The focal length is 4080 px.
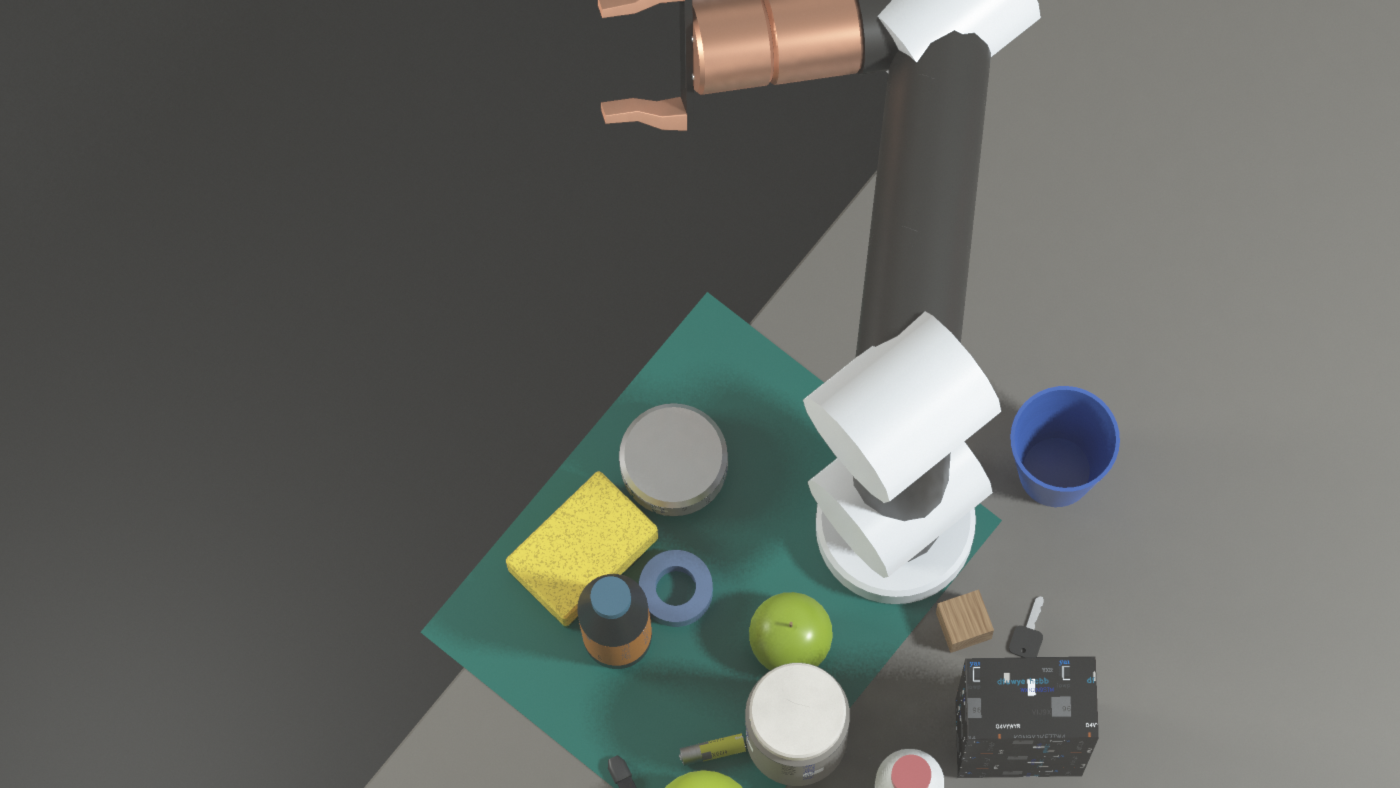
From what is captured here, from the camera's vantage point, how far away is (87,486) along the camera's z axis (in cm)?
410.0

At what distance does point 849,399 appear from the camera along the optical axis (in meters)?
2.838

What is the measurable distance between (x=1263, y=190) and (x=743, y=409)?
457 mm

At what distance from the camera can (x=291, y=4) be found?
4.231m

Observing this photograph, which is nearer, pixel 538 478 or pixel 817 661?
pixel 817 661

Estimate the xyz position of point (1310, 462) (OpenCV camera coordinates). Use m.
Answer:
(0.483, 0.054, 3.226)

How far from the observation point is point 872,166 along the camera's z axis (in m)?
4.175

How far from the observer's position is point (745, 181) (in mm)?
4173

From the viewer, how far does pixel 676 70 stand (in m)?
4.205

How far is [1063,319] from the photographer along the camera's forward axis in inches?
128.35

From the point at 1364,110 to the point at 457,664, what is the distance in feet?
3.896

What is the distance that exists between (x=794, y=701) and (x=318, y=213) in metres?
1.268

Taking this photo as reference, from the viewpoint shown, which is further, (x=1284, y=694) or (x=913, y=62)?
(x=1284, y=694)

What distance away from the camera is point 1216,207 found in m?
3.282

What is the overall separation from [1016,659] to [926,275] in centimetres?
32.2

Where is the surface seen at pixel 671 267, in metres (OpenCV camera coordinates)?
(-0.029, -0.129, 4.150)
